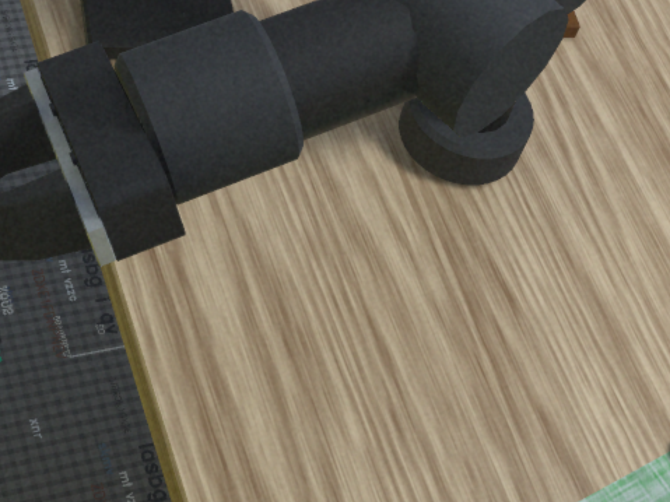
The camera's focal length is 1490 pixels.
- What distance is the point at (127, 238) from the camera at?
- The point at (127, 238) sits about 19.8in away.
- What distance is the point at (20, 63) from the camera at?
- The point at (20, 63) sits about 66.7in away.
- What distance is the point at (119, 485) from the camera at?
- The point at (119, 485) sits about 56.3in away.
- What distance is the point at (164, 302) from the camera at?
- The point at (164, 302) sits about 32.7in away.
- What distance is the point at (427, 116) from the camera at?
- The point at (427, 116) sits about 35.5in away.
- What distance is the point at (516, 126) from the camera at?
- The point at (516, 126) sits about 35.9in away.
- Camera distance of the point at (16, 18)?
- It's roughly 68.1in from the lens.
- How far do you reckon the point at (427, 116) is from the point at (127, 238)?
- ~16.7in
